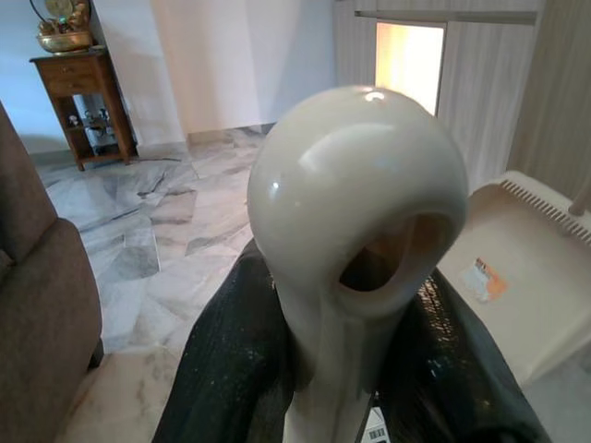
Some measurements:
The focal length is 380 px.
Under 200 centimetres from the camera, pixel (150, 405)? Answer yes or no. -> Yes.
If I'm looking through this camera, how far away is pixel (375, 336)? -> Looks like 6.2 centimetres.
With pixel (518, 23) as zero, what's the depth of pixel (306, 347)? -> Just about -81.9 centimetres.
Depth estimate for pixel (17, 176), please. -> Around 80.6 centimetres.
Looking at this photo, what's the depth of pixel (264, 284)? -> Maybe 6.7 centimetres.
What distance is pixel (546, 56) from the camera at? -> Looks like 85.1 centimetres.
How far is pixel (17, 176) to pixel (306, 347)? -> Around 96.7 centimetres, point to point.
